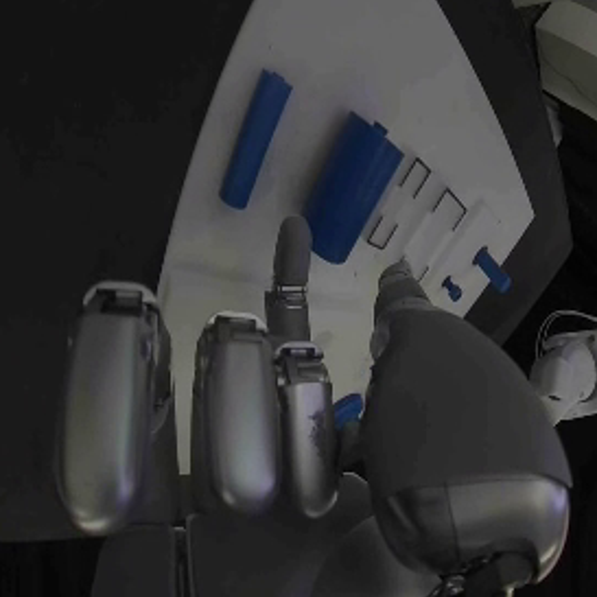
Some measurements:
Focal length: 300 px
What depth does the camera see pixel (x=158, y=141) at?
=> 5 in
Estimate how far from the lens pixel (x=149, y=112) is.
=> 4 in
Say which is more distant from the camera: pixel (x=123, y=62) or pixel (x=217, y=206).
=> pixel (x=217, y=206)
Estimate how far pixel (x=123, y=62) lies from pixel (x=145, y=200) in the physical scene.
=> 2 in
